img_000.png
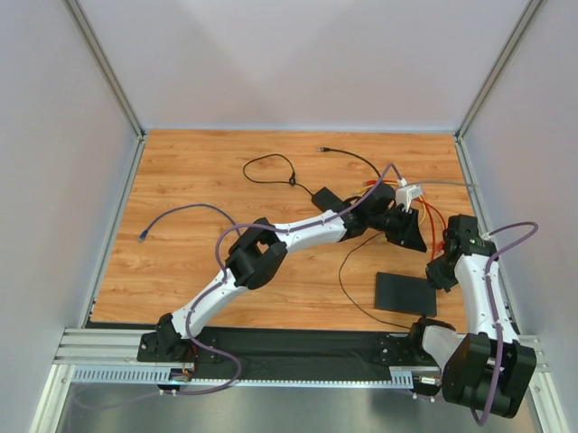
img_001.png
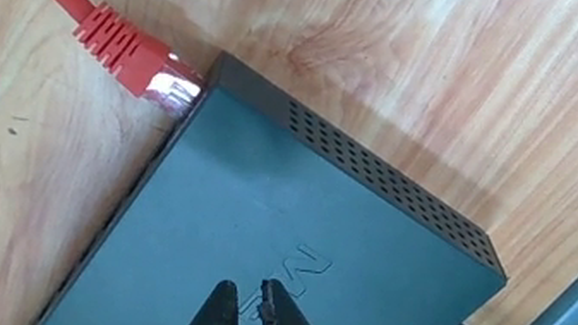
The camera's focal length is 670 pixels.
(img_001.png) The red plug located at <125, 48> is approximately 1.4 centimeters in width.
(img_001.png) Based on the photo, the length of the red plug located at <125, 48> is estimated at 3.2 centimeters.
